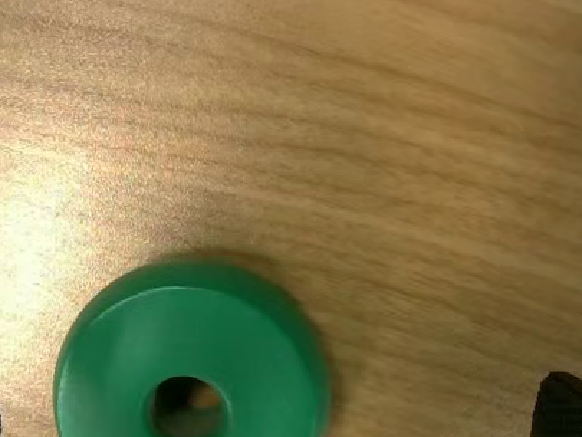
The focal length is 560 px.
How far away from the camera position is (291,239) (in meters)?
0.13

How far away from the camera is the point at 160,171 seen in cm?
12.4

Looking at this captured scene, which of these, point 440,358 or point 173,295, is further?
point 440,358

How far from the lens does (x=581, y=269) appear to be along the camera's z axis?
12.7 centimetres

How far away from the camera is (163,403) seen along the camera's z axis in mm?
122

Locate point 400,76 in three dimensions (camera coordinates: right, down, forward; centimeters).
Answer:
(2.4, -3.1, 12.1)

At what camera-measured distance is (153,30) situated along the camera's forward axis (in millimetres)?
120

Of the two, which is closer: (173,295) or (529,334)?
(173,295)

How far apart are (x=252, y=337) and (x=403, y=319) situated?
3.8 cm

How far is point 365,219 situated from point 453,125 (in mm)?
28

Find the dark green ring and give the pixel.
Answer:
(191, 347)

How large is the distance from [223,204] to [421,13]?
0.06m

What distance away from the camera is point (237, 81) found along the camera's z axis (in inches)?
4.78

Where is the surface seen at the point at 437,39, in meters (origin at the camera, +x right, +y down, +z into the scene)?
(0.031, -0.039, 0.120)

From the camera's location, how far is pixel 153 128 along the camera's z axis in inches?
4.84

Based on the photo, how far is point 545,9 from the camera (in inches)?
4.70

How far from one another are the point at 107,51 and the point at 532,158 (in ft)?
0.32
